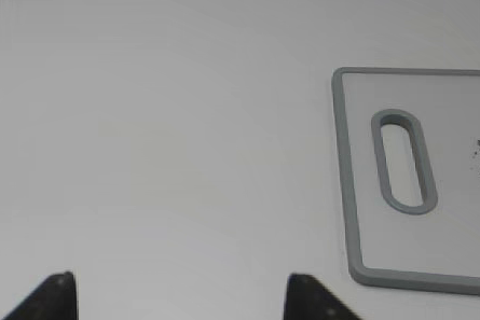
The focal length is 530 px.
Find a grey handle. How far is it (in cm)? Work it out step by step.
Pixel: (398, 117)
Endpoints: (378, 167), (427, 156)
Size in pixels = sqrt((427 - 378)^2 + (167 - 156)^2) = 50 px
Physical size: about 4.0 cm
Distance from the camera = focal length * physical size / size in pixels = 530 * 4.0 / 50 = 42.4 cm
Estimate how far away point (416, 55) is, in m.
0.52
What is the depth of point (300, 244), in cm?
39.2
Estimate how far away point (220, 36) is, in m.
0.57
